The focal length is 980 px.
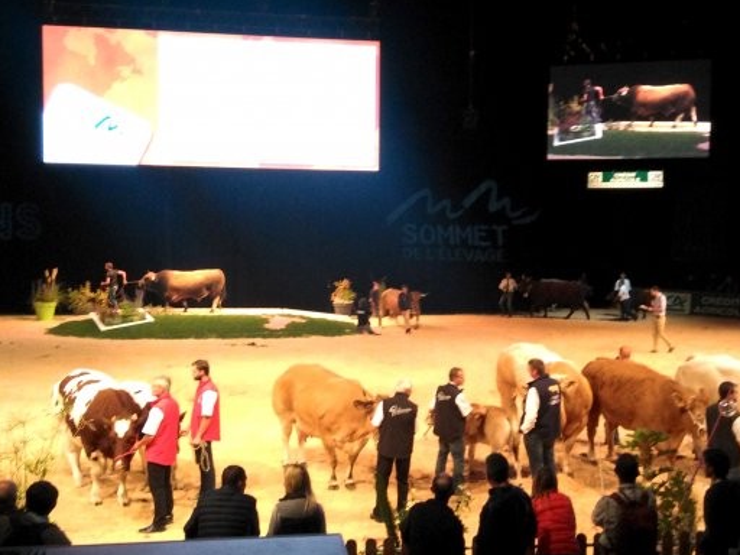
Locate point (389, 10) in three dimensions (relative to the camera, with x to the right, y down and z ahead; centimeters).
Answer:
(52, -703, 2595)

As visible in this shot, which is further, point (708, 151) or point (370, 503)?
point (708, 151)

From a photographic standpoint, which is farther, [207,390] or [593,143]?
[593,143]

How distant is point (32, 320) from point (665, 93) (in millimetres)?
16856

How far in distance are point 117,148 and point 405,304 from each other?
24.4ft

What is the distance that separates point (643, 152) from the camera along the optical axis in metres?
25.5

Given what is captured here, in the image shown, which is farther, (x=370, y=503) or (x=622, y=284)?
(x=622, y=284)

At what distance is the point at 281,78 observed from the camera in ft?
73.1

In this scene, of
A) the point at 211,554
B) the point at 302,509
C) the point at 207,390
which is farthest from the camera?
the point at 207,390

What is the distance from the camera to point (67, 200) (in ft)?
86.5

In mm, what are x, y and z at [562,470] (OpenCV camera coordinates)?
(2115, 2115, 10679)

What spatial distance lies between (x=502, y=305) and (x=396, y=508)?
18845 millimetres

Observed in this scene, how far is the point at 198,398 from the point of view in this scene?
9.16 meters

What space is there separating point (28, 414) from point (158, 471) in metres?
4.98

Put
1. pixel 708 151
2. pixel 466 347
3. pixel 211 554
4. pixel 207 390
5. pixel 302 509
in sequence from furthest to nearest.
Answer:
pixel 708 151 → pixel 466 347 → pixel 207 390 → pixel 302 509 → pixel 211 554

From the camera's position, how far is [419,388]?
14.7 m

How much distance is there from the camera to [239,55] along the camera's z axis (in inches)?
871

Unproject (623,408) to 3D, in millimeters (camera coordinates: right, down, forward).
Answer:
(2754, 1420, 10561)

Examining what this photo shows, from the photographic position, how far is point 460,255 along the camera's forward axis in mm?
28089

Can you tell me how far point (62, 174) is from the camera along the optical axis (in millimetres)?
26219

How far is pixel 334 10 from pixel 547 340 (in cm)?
1045

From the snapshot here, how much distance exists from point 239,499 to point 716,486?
2.78 metres

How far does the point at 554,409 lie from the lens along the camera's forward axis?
30.4 ft
